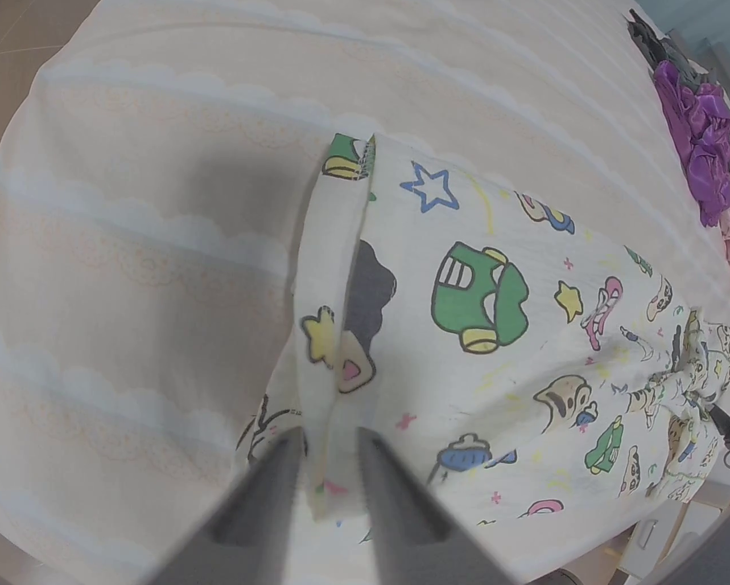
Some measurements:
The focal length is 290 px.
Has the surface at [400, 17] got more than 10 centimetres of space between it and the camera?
yes
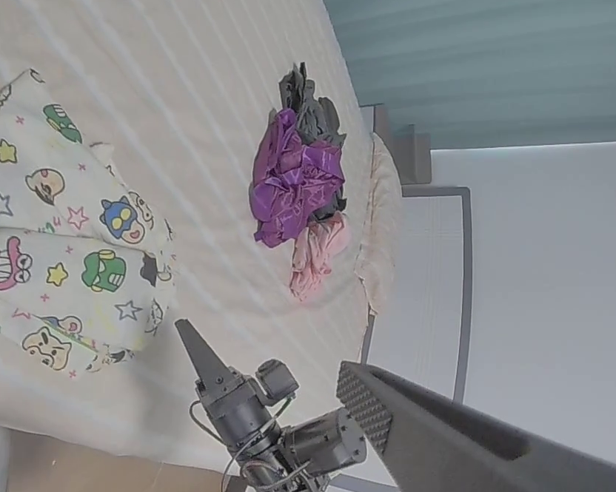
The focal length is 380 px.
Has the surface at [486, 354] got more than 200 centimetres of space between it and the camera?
no
